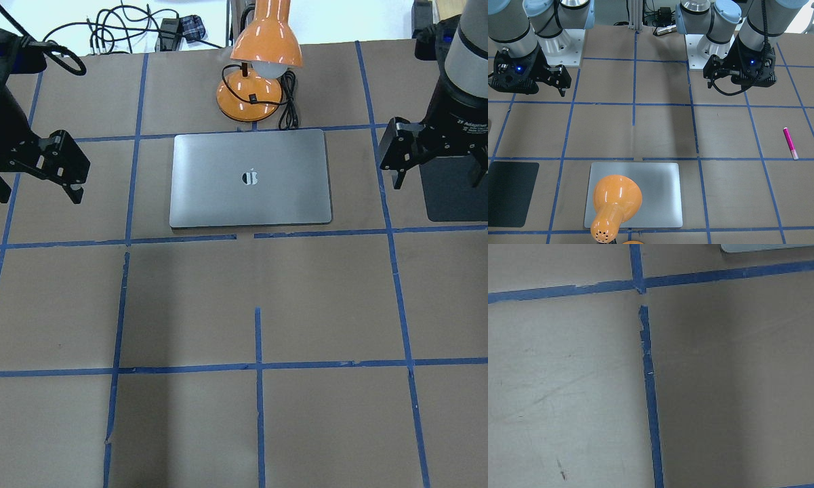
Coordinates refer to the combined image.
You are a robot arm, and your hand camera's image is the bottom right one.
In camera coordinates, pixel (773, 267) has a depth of 0.437 metres.
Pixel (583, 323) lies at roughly 0.439 metres from the camera.
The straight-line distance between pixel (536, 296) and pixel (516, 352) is 0.060 metres.
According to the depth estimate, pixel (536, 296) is 0.432 metres from the camera.
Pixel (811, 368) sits 0.459 metres from the camera.
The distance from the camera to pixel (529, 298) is 0.432 metres.
